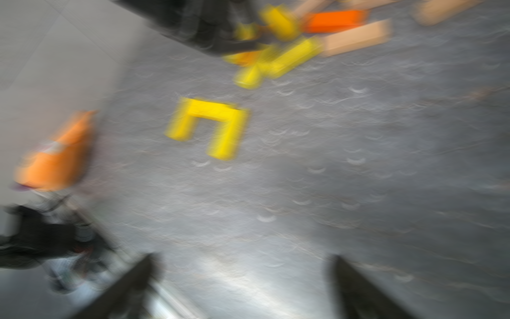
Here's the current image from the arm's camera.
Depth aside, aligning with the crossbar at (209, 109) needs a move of 7.4 centimeters left and 1.2 centimeters up.
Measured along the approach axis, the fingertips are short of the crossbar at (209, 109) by 29.7 centimeters.
